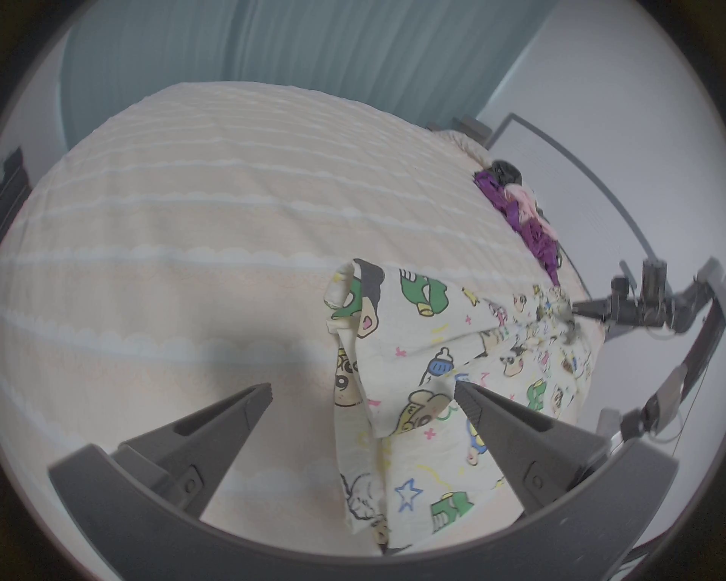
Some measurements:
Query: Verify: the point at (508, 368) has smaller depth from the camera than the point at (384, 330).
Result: Nope
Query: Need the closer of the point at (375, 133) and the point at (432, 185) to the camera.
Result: The point at (432, 185)
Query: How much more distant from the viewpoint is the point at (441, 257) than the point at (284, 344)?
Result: 118 millimeters
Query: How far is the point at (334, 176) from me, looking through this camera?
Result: 249 millimeters
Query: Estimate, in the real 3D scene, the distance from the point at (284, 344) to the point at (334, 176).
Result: 233 millimeters
